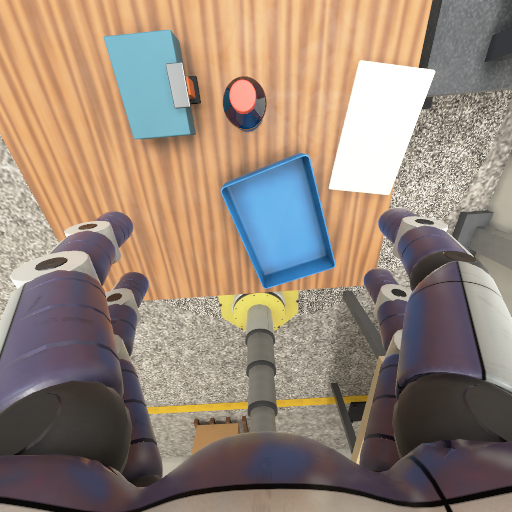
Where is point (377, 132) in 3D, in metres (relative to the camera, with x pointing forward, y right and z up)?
(0.433, 0.238, 0.242)

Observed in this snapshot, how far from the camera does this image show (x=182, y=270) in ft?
1.924

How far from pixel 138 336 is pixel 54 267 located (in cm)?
199.9

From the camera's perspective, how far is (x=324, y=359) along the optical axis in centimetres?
193.9

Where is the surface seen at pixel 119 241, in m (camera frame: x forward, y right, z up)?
(0.164, -0.101, 0.011)

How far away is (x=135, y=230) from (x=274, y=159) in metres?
0.364

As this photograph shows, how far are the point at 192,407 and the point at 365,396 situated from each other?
173.4 centimetres

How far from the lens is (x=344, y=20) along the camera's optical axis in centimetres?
36.4

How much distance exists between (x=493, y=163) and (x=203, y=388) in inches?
105.45

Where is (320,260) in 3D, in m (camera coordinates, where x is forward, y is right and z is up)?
(0.559, 0.163, -0.011)

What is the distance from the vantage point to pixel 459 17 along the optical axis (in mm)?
610

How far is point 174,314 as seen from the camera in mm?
1680

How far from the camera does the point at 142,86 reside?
366 mm

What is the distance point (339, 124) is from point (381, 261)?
128.0cm

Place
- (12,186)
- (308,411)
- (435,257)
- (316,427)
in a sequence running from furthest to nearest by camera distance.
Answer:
1. (316,427)
2. (308,411)
3. (12,186)
4. (435,257)

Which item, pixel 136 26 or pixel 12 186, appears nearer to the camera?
pixel 136 26

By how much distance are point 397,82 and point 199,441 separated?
293.2 centimetres

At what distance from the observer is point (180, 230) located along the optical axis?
1.750 ft

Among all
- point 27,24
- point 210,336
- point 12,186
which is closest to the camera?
point 27,24

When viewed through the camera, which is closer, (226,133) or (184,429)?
(226,133)

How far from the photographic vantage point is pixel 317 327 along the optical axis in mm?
1758

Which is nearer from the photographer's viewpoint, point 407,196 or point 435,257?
point 435,257

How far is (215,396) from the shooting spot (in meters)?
2.182
